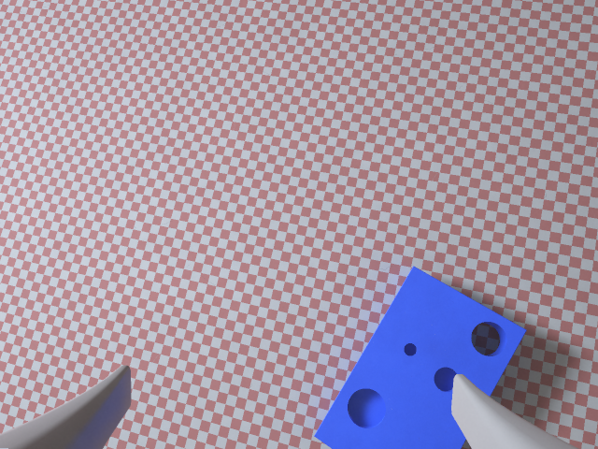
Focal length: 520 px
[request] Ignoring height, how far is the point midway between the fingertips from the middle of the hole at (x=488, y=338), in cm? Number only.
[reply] 11
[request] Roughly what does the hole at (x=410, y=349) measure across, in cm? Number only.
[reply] 1
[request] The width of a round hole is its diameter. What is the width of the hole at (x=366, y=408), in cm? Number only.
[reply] 3
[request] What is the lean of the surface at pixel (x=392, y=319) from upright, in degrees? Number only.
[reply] 90
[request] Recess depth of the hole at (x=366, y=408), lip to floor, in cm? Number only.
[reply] 1
